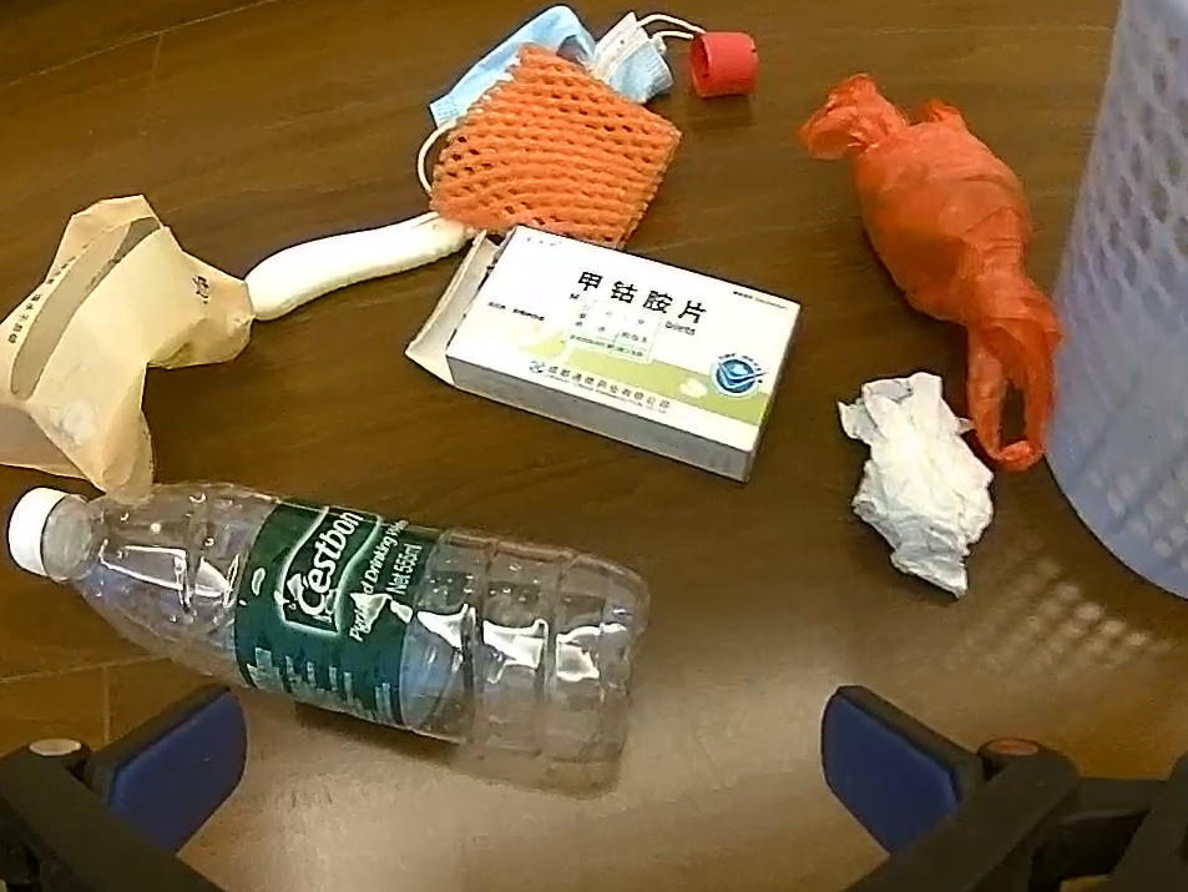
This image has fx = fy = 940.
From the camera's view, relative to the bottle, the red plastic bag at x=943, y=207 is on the right.
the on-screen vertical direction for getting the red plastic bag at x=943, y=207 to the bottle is down
